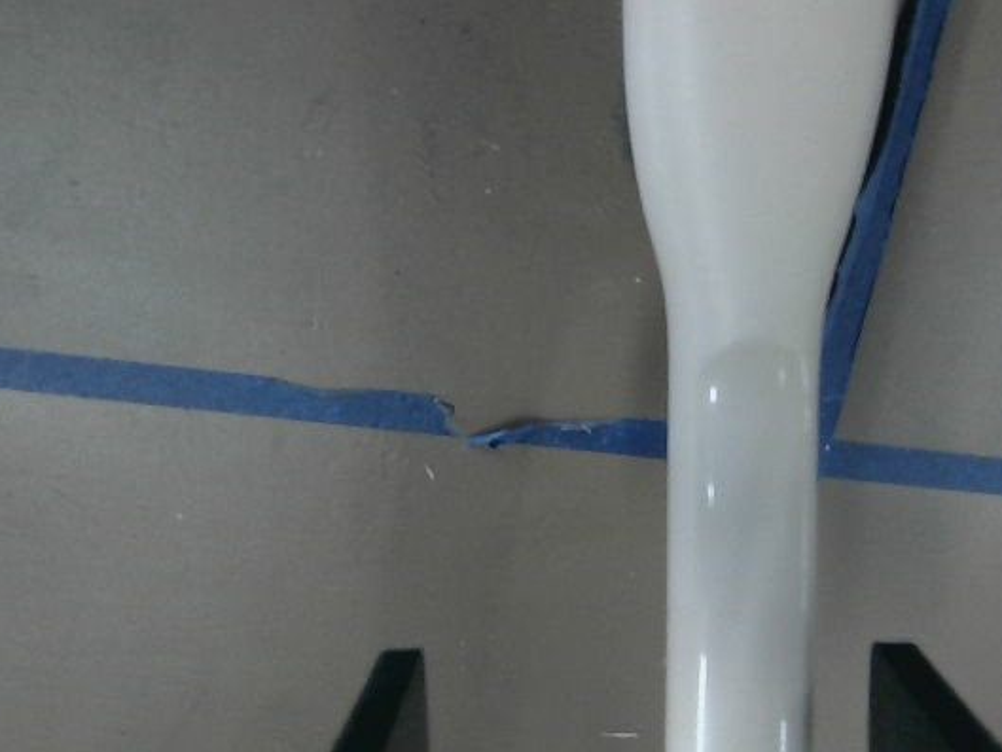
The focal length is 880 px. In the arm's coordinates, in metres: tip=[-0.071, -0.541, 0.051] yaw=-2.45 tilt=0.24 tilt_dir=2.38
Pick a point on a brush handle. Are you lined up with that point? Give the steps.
Brush handle: pixel (758, 4)
Spot straight below the gripper: (646, 683)
Offset right in the image ≈ 0.013 m
Offset up in the image ≈ 0.115 m
Image right, in the arm's axes = (cos(yaw), sin(yaw)) = (cos(-2.45), sin(-2.45)) = (-0.770, -0.638)
Image up, in the arm's axes = (-sin(yaw), cos(yaw)) = (0.638, -0.770)
Move = offset right * image right + offset up * image up = 0.013 * (-0.770, -0.638) + 0.115 * (0.638, -0.770) = (0.063, -0.097) m
Goal = tip + move = (-0.071, -0.541) + (0.063, -0.097) = (-0.008, -0.638) m
Distance to move = sqrt(0.063^2 + (-0.097)^2) = 0.116 m
Lined up (within 0.02 m)? 0.116 >= 0.02, so no
